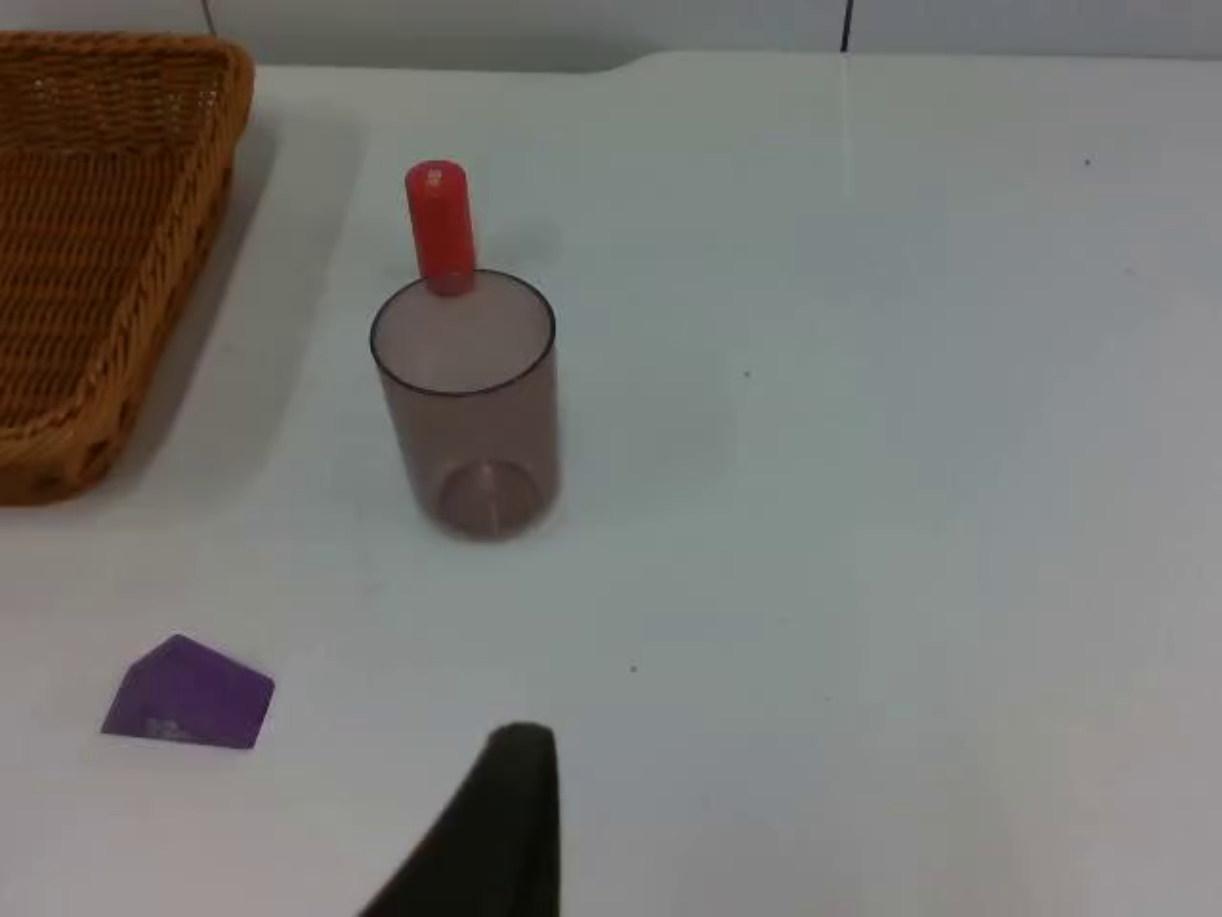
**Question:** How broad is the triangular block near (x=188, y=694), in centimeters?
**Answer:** roughly 5.9 centimeters

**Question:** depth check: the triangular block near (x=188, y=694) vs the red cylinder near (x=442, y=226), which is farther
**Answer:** the red cylinder

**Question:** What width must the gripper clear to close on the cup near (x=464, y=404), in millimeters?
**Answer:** roughly 64 millimeters

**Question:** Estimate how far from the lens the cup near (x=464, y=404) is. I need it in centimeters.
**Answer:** roughly 41.7 centimeters

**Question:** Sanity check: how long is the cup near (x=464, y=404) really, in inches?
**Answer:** roughly 4.0 inches

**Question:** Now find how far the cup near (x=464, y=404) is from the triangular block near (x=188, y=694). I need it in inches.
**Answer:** roughly 6.0 inches

